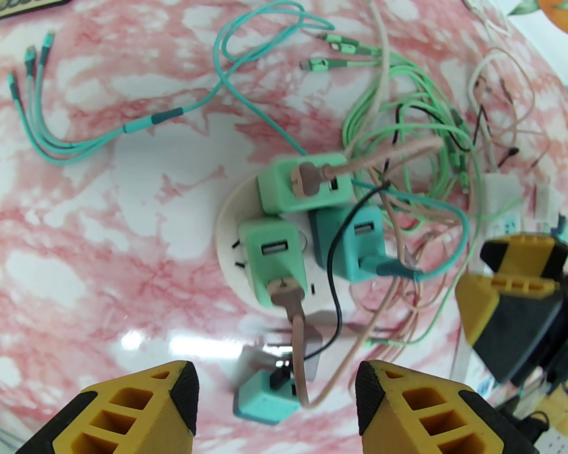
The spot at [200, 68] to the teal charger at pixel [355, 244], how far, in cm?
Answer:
16.5 centimetres
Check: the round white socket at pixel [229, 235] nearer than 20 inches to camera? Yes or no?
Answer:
Yes
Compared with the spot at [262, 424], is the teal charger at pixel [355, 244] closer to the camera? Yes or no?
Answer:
Yes
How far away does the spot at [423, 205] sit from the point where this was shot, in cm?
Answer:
24.3 centimetres
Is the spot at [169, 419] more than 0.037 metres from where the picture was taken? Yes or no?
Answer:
Yes
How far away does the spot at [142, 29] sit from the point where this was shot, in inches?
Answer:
7.0 inches
